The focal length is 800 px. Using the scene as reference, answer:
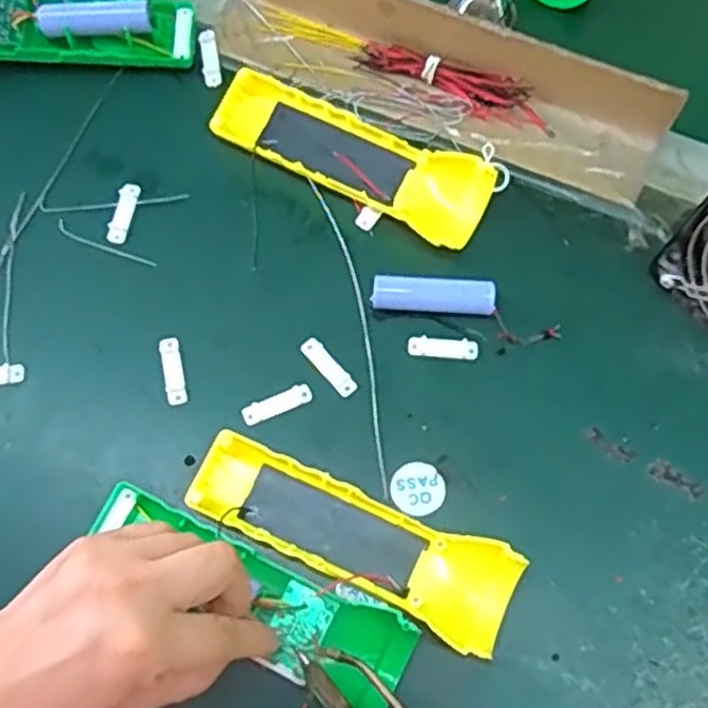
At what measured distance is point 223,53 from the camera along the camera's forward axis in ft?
1.638

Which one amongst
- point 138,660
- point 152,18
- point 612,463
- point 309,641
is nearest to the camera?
point 138,660

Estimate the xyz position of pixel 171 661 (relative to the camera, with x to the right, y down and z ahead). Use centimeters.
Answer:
(-6.9, 11.6, 30.0)

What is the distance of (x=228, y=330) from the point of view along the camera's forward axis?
1.446ft

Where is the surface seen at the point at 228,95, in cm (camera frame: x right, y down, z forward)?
(-7.5, -15.3, 46.9)

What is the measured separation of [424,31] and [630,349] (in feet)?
0.729

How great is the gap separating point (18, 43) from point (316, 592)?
14.45 inches

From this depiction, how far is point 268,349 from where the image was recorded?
43.6 centimetres

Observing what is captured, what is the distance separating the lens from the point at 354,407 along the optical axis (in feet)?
1.402

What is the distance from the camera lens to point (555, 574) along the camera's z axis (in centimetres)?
40.1

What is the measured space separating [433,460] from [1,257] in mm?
270

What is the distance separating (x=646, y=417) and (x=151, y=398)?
26.6 centimetres

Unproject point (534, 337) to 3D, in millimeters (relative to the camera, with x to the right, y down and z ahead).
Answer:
(99, -9, 441)

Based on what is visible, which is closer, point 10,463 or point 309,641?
point 309,641

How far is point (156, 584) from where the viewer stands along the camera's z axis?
306 millimetres

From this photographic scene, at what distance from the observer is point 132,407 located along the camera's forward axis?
1.403 feet

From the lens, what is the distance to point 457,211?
454mm

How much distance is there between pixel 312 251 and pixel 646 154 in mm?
207

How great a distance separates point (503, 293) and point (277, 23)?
0.225m

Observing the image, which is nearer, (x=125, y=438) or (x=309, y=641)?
(x=309, y=641)

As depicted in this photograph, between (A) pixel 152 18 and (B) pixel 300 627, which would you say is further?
(A) pixel 152 18

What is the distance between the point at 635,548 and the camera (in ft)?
1.339

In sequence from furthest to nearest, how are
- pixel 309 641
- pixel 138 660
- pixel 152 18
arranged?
pixel 152 18, pixel 309 641, pixel 138 660
